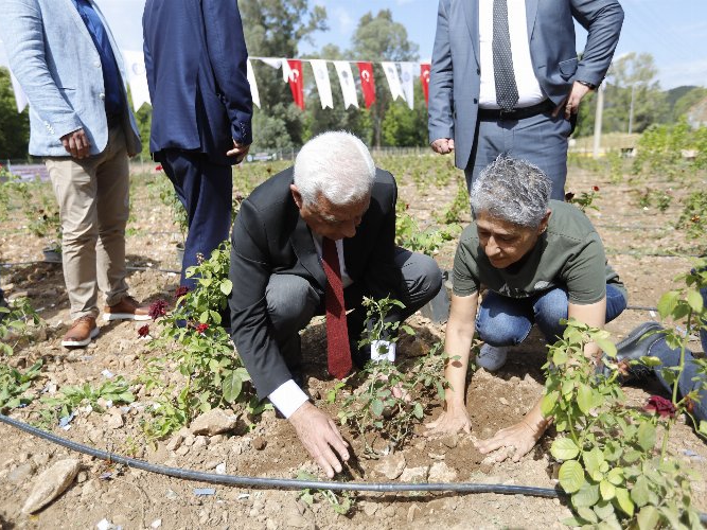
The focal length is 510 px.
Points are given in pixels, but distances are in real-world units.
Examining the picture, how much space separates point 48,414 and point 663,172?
954 centimetres

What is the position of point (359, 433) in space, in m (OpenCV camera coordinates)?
(0.02, 0.67, 2.03)

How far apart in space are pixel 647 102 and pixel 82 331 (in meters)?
67.6

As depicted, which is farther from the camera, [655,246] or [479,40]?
[655,246]

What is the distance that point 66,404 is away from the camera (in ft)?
7.35

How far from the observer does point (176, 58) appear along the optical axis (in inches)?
94.7

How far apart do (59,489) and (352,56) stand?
38.7 m

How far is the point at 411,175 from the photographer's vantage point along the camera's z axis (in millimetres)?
9730

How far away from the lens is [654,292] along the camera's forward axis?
3.43 metres

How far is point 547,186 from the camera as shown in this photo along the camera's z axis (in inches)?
68.4

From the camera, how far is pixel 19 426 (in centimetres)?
205

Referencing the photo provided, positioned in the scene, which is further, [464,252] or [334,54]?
[334,54]

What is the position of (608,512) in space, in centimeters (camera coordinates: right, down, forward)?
(69, 67, 140)

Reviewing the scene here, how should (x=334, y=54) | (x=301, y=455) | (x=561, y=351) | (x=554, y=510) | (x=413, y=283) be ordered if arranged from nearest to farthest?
(x=561, y=351), (x=554, y=510), (x=301, y=455), (x=413, y=283), (x=334, y=54)

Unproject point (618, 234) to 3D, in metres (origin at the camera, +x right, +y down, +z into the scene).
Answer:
(2.51, -0.29, 4.89)

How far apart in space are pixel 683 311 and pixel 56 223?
494 centimetres

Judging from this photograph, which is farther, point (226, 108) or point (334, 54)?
point (334, 54)

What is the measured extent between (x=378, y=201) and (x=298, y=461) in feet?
3.46

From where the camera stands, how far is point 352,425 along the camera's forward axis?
6.77 feet

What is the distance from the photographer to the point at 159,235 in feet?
17.0

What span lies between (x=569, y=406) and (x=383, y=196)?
3.46ft

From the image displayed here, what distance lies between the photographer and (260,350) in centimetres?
193

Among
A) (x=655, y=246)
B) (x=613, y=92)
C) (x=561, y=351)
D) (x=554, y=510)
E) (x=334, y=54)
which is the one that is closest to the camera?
(x=561, y=351)
